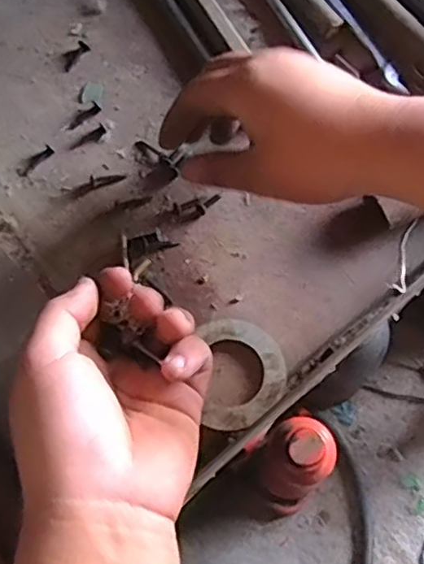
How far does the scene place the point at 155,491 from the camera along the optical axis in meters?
0.27

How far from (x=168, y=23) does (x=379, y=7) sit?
0.17m

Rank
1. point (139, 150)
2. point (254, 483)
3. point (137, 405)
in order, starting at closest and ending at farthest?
point (137, 405) → point (139, 150) → point (254, 483)

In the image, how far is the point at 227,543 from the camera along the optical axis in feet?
2.17

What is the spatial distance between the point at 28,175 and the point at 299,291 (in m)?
0.21

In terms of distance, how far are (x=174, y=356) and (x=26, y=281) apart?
6.24 inches

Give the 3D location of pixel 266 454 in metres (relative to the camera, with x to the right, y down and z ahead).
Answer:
(0.059, 0.187, 0.678)

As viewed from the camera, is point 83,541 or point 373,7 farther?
point 373,7

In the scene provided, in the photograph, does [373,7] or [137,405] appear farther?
[373,7]

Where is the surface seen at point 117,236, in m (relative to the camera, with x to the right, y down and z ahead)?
(-0.065, -0.031, 0.434)

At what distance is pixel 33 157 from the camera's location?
0.46 m

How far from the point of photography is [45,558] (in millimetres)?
251

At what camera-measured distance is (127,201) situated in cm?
44.5

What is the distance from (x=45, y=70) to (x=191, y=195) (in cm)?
16.8

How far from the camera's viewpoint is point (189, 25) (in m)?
0.50

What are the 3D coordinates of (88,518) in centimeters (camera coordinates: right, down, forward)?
(-5.0, 9.6, 25.6)

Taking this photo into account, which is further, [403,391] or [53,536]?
[403,391]

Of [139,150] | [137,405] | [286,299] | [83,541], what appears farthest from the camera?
[139,150]

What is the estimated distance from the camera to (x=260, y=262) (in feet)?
1.40

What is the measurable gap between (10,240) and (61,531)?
0.24 m

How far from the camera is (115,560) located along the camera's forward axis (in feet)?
0.83

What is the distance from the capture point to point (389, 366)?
74.2cm

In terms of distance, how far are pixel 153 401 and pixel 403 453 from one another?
0.47 metres
